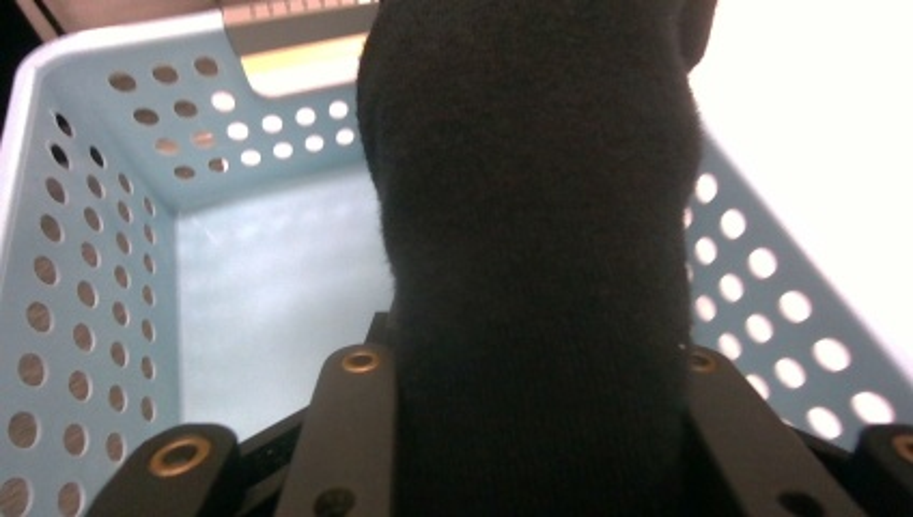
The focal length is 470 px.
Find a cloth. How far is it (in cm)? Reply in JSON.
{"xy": [526, 192], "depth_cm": 5.9}
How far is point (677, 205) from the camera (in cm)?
6.1
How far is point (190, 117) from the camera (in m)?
0.191
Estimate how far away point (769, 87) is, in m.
0.296
